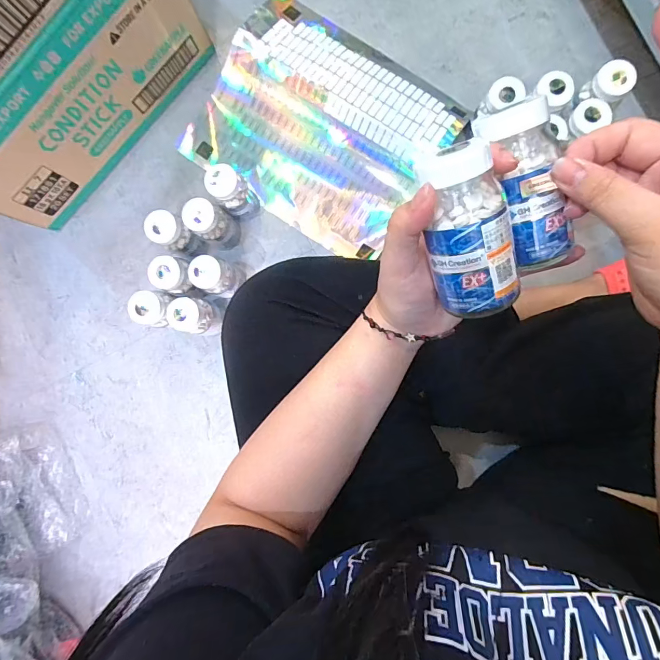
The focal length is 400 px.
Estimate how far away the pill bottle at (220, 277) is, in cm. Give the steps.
Edges: (189, 264), (243, 282)
Physical size ≈ 8.0 cm
Size in pixels = sqrt((243 - 189)^2 + (282 - 264)^2) = 57 px
Distance = focal length * physical size / size in pixels = 400 * 8.0 / 57 = 56.1 cm
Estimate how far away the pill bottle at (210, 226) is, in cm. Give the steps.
Edges: (183, 206), (240, 238)
Physical size ≈ 8.9 cm
Size in pixels = sqrt((240 - 183)^2 + (238 - 206)^2) = 65 px
Distance = focal length * physical size / size in pixels = 400 * 8.9 / 65 = 54.8 cm
